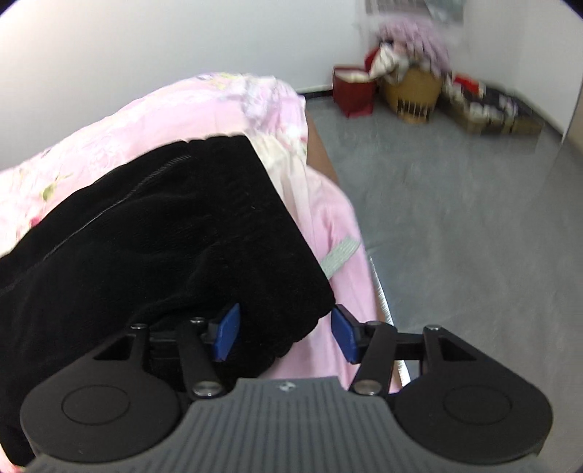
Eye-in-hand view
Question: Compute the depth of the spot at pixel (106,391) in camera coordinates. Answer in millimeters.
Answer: Roughly 47 millimeters from the viewpoint.

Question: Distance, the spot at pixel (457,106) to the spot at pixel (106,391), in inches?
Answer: ~75 inches

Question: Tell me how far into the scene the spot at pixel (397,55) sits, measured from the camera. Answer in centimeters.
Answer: Somewhere near 117 centimeters.

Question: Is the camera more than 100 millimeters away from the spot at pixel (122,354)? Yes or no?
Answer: No.

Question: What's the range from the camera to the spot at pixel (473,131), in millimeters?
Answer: Roughly 1299 millimeters from the viewpoint.

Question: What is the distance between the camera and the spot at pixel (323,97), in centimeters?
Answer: About 168 centimeters from the camera.

